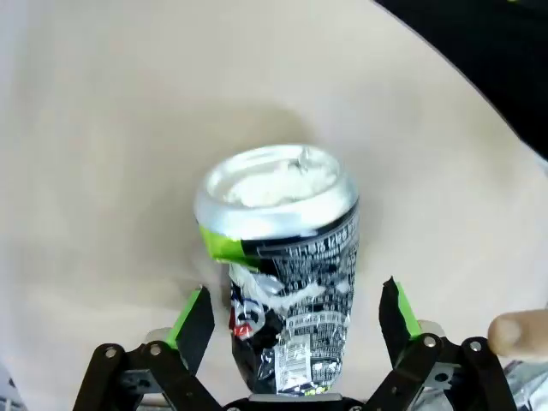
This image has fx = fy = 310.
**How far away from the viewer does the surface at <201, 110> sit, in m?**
0.101 metres

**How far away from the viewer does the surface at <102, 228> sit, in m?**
0.114 metres

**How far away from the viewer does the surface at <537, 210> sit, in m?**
0.186 metres

